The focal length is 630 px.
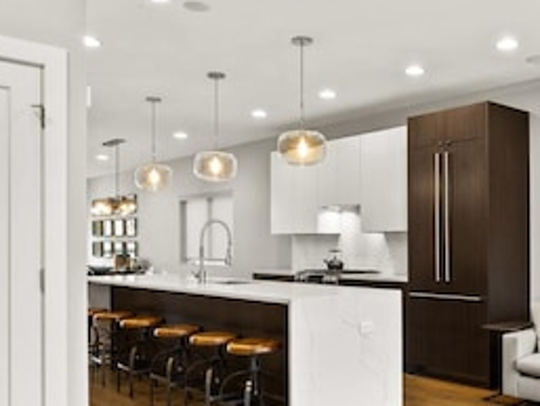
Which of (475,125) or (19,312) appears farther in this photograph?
(475,125)

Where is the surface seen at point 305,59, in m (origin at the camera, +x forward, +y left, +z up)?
(5.48, -0.34, 1.20)

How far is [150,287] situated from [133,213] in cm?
733

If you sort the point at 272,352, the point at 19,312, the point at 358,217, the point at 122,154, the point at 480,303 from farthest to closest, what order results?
the point at 122,154
the point at 358,217
the point at 480,303
the point at 272,352
the point at 19,312

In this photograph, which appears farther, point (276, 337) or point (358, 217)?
point (358, 217)

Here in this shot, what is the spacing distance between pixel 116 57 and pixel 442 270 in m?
3.35

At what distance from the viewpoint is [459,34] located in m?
4.55

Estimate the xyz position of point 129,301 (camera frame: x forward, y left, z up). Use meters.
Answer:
(6.68, 1.32, -1.00)

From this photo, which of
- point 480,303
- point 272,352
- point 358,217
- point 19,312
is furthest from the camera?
point 358,217

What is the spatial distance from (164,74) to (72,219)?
124 inches

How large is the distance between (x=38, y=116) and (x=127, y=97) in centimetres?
407

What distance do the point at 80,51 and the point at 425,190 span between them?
352cm

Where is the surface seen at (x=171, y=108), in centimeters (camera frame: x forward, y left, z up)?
(768, 103, 105)

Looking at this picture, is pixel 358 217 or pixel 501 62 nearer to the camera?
pixel 501 62

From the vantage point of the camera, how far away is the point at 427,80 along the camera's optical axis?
5879 millimetres

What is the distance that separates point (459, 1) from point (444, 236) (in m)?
2.40

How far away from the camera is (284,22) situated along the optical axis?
15.1 ft

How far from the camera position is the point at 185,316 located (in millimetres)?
5605

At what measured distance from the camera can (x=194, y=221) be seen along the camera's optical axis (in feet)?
37.2

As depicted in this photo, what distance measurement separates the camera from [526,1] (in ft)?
12.6

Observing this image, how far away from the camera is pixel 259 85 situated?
6426 mm

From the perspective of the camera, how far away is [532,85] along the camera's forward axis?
562cm

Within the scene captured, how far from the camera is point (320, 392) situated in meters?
4.03
